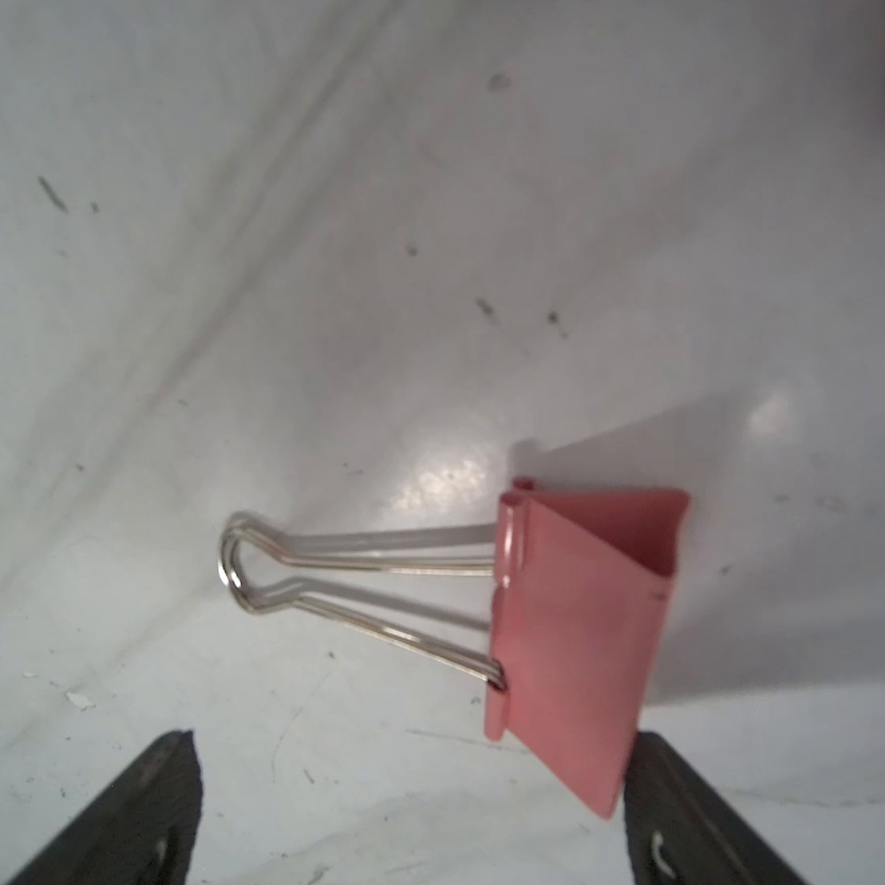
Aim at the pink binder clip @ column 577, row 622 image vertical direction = Up.
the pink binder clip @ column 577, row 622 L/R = Right.
